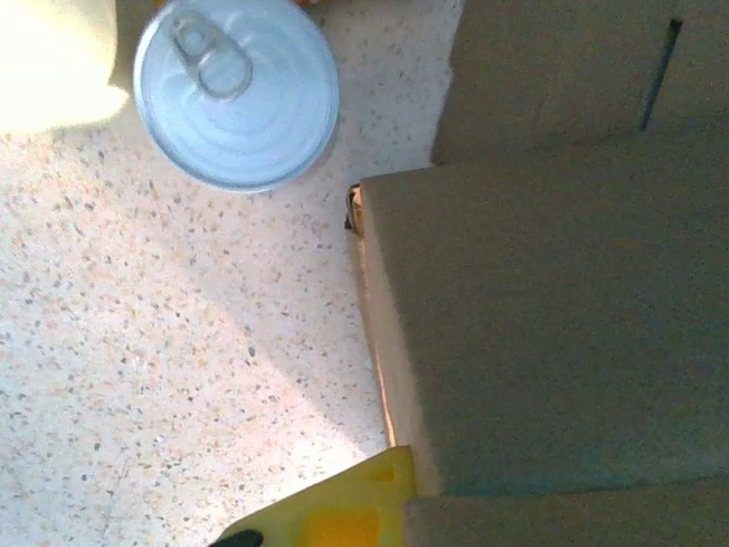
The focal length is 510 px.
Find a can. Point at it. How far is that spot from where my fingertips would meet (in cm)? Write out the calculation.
Where the fingertips would meet: pixel (422, 480), depth ≈ 9.3 cm
Can: pixel (235, 73), depth ≈ 18.9 cm
Forward = object depth − fingertip depth = 18.9 − 9.3 = 9.6 cm
Right of the fingertips ≈ -6.9 cm
Down from the fingertips ≈ -11.7 cm
Total distance = √(forward² + right² + down²) = √(9.6² + (-6.9)² + (-11.7)²) = 16.6 cm
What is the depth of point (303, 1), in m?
0.243
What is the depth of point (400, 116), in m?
0.258
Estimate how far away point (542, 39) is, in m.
0.256
